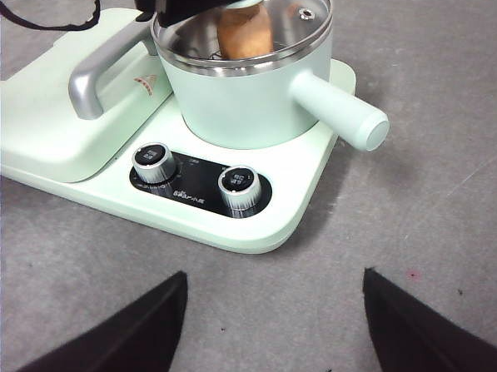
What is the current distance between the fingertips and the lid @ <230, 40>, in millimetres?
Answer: 266
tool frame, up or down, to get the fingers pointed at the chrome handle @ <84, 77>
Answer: up
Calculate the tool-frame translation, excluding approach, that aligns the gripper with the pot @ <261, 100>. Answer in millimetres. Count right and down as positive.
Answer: -10, -32
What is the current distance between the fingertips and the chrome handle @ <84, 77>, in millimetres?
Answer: 293
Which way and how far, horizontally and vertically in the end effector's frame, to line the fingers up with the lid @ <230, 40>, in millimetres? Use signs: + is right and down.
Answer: -38, -77
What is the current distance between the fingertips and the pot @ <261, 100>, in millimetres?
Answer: 213
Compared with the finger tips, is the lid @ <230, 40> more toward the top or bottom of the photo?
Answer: top
